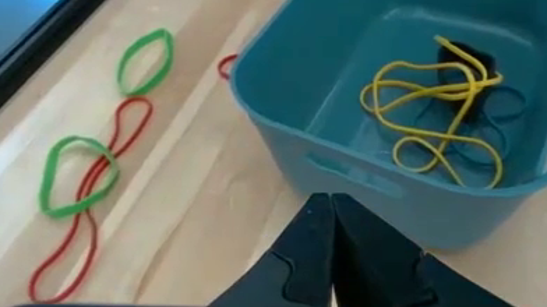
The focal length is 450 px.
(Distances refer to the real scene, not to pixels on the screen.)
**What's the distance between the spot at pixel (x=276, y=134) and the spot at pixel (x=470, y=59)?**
The 3D distance between the spot at pixel (x=276, y=134) and the spot at pixel (x=470, y=59) comes to 13.8 cm.

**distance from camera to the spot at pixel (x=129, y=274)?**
The spot at pixel (x=129, y=274) appears at a camera distance of 24.8 cm.

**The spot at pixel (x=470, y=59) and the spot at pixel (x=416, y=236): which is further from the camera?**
Depth comparison of the spot at pixel (x=470, y=59) and the spot at pixel (x=416, y=236): the farther is the spot at pixel (x=470, y=59).

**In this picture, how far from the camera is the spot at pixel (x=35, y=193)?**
From where the picture was taken, the spot at pixel (x=35, y=193) is about 29.1 cm away.

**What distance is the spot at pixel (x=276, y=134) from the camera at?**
As far as I can tell, the spot at pixel (x=276, y=134) is 19.8 cm from the camera.

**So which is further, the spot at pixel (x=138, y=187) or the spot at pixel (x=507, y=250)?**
Of the spot at pixel (x=138, y=187) and the spot at pixel (x=507, y=250), the one sitting further away is the spot at pixel (x=138, y=187).

